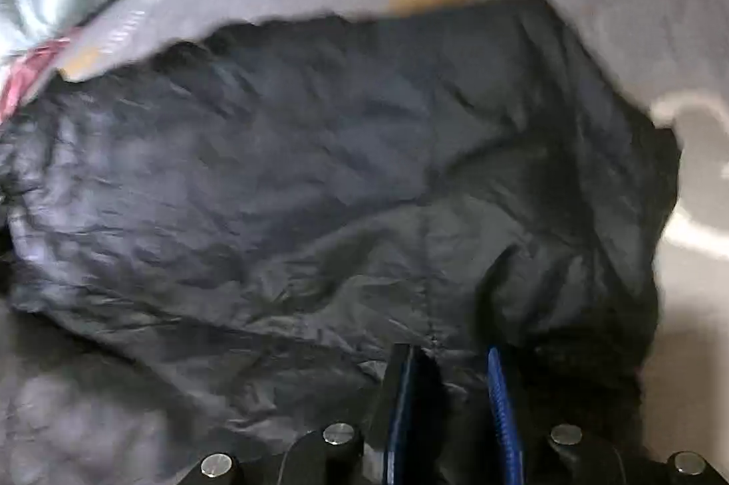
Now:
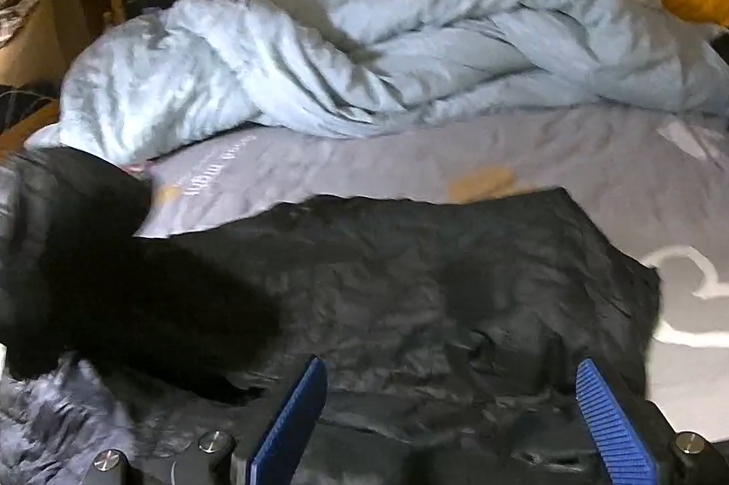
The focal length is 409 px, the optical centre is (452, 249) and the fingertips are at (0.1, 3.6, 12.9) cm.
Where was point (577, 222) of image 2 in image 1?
[560, 44]
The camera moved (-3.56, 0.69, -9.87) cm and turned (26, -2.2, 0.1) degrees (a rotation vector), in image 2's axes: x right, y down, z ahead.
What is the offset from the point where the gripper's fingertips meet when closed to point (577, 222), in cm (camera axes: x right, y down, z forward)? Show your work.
In image 1: (560, 44)
Lens distortion: too large to triangulate
Estimated depth ≈ 23.9 cm
Right of the camera ≈ 7.6 cm
Down from the camera ≈ -1.7 cm
From the fingertips = (right, down, depth) - fingertips = (7.6, -1.7, 23.9) - (0.1, 3.6, 12.9) = (7.5, -5.3, 11.0) cm
Is that point where the fingertips would close? no
